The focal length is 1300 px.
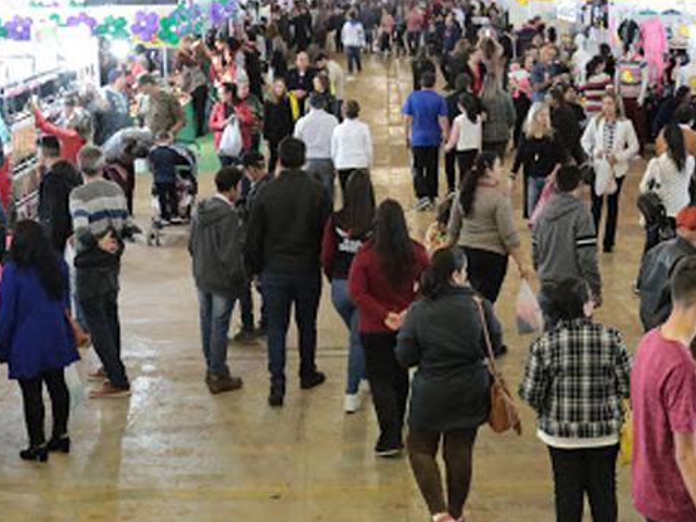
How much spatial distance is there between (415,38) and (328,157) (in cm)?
2413

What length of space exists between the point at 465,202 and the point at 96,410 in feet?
8.37

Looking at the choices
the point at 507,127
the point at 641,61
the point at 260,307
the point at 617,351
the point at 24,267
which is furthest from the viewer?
the point at 641,61

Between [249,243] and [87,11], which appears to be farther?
[87,11]

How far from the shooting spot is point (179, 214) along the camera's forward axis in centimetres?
1289

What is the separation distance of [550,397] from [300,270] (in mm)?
2770

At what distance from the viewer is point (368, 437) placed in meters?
7.22

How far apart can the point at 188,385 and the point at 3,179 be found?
3879mm

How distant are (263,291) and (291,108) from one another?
5.88 m

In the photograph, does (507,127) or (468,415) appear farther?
(507,127)

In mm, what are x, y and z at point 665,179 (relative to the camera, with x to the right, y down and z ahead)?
(2231, -571, 9097)

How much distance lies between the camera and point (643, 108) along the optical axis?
16762 millimetres

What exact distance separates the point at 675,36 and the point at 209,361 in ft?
41.8

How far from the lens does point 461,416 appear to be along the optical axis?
5490mm

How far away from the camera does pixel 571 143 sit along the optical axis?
38.5ft

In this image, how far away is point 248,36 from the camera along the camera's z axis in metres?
27.2

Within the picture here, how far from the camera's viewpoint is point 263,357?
348 inches

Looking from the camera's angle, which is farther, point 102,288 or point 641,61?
point 641,61

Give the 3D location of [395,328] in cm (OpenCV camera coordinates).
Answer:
(23, 33, 637)

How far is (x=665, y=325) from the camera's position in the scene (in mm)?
4116

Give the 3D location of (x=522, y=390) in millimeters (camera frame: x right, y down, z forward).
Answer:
(677, 500, 5035)

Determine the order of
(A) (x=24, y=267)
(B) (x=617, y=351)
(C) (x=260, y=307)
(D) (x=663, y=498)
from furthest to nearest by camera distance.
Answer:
(C) (x=260, y=307) → (A) (x=24, y=267) → (B) (x=617, y=351) → (D) (x=663, y=498)

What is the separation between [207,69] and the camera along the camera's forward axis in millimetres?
20129
